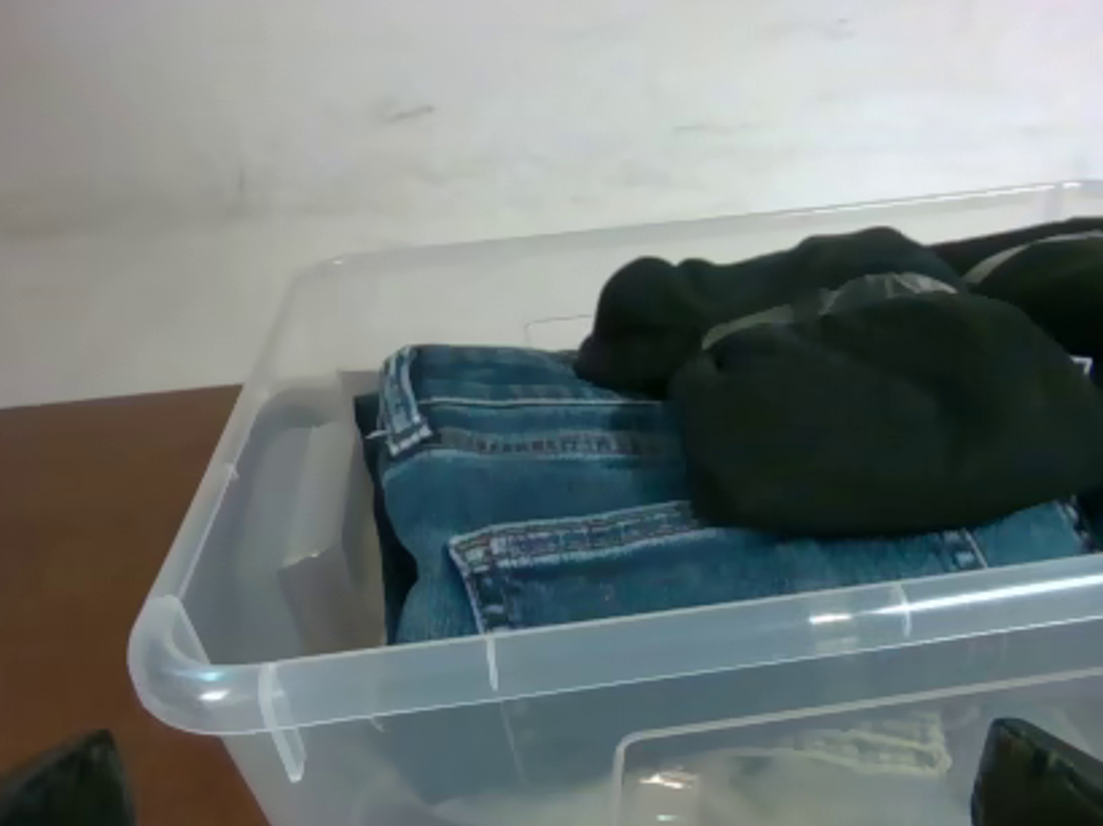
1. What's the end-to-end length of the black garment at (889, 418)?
11 cm or so.
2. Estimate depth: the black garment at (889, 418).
The depth is 24 cm.
